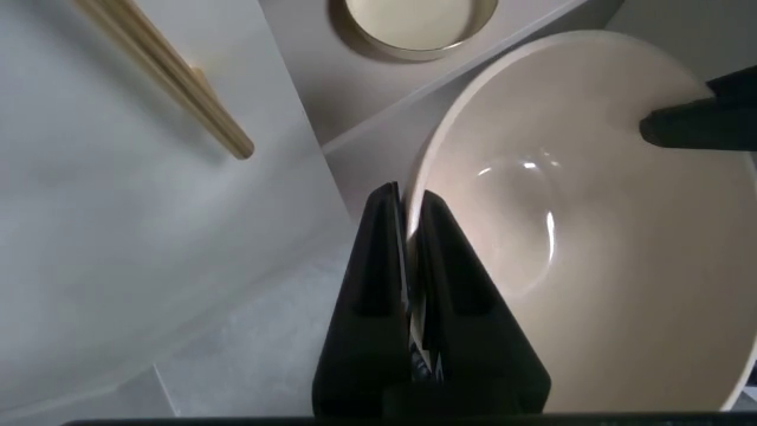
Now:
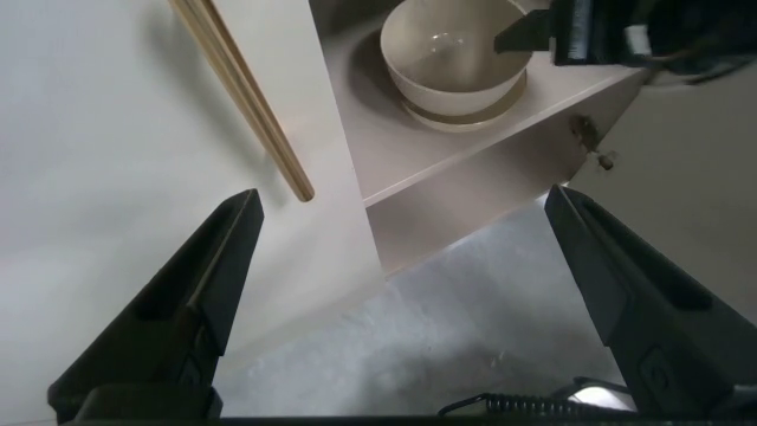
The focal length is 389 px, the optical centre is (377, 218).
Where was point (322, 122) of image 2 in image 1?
[249, 56]
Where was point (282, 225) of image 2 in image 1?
[224, 184]
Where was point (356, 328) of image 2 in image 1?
[328, 275]
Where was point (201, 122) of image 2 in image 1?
[73, 63]
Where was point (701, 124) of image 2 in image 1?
[677, 39]
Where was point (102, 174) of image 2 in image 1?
out of view
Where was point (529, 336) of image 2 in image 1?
hidden
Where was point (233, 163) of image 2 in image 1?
[139, 117]
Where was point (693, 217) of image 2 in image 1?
hidden
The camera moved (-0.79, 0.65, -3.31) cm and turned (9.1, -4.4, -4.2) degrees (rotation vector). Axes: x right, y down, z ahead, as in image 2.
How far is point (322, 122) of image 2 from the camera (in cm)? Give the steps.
Match in image 1: (249, 56)
Lens distortion: small
Without the rotation = (249, 56) rotated by (-9.1, 4.4, 4.2) degrees = (296, 120)
Parallax in x = 296 - 322 = -26 px
Pixels from centre = 296 - 377 = -81 px
Depth = (focal length × move right - pixels from centre × move ahead) / parallax = (389 × (-0.79) - (-81) × (-3.31)) / (-26) = (-307.31 - 268.11) / (-26) = -575.42 / (-26) = 22.1 cm
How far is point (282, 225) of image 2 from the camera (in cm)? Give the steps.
Match in image 1: (224, 184)
Lens distortion: small
Without the rotation = (224, 184) rotated by (-9.1, 4.4, 4.2) degrees = (259, 236)
Parallax in x = 259 - 282 = -23 px
Pixels from centre = 259 - 377 = -118 px
Depth = (focal length × move right - pixels from centre × move ahead) / parallax = (389 × (-0.79) - (-118) × (-3.31)) / (-23) = (-307.31 - 390.58) / (-23) = -697.89 / (-23) = 30.3 cm
